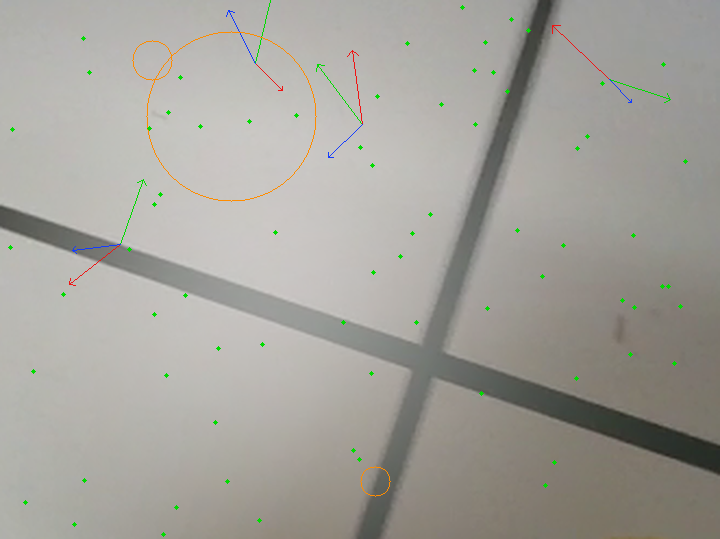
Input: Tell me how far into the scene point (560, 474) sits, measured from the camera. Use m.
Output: Close to 0.127 m.
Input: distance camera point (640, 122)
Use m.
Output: It's 0.134 m away.
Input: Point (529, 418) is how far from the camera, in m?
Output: Point (529, 418) sits about 0.129 m away.
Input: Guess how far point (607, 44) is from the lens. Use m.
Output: 0.137 m.
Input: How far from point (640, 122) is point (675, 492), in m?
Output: Around 0.054 m.
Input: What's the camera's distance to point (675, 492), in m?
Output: It's roughly 0.125 m from the lens.
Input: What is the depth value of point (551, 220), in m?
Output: Around 0.133 m.
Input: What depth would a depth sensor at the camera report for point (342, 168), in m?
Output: Roughly 0.138 m.
